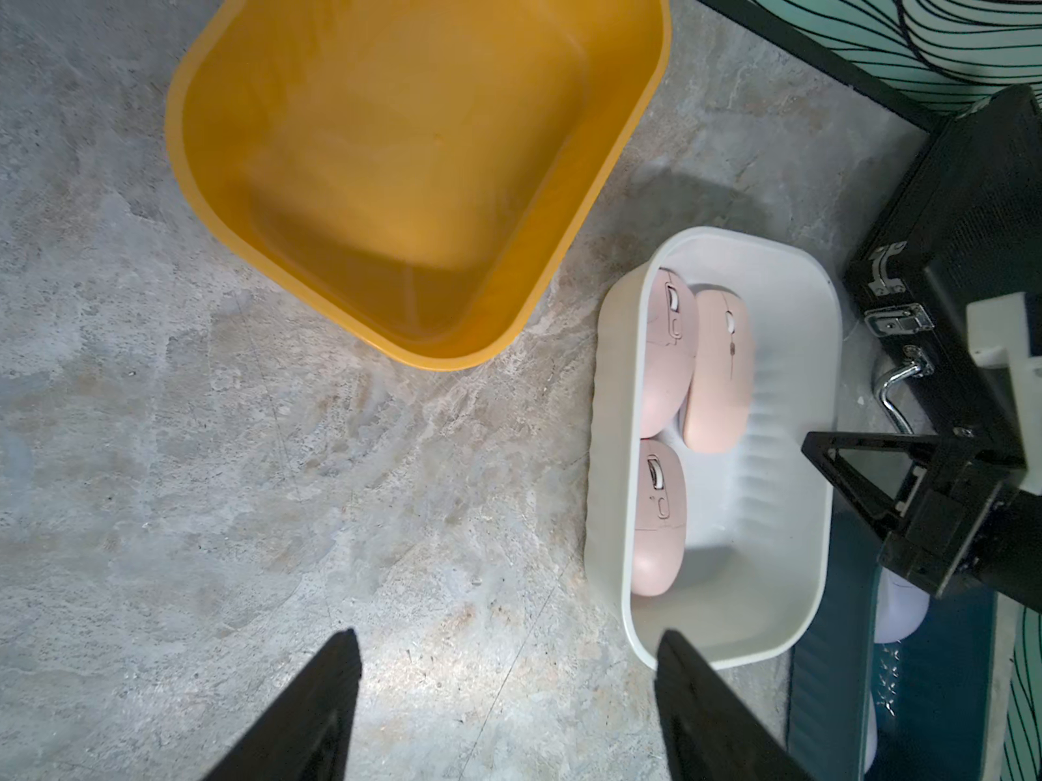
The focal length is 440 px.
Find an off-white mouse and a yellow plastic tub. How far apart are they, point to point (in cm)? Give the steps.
Off-white mouse: at (659, 489), depth ≈ 29.9 cm
Yellow plastic tub: at (394, 142), depth ≈ 25.4 cm
Offset in the image plane ≈ 26.1 cm
Depth offset = 29.9 - 25.4 = 4.5 cm
Total distance = √(offset in the image plane² + depth offset²) = √(26.1² + 4.5²) = 26.5 cm
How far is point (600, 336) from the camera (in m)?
0.296
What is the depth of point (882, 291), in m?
0.358
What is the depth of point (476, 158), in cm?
26.9
